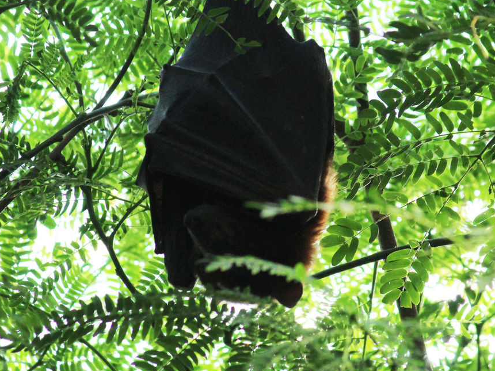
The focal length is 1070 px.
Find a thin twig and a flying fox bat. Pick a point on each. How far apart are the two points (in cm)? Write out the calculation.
Thin twig: pixel (379, 257), depth ≈ 66.1 cm
Flying fox bat: pixel (238, 137), depth ≈ 73.4 cm
Gap across the image ≈ 11.8 cm
Depth gap = 73.4 - 66.1 = 7.3 cm
Straight-line distance = sqrt(gap across the image^2 + depth gap^2) = sqrt(11.8^2 + 7.3^2) = 13.9 cm
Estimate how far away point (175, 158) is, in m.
0.717
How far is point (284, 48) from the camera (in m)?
0.773
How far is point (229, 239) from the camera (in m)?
0.703
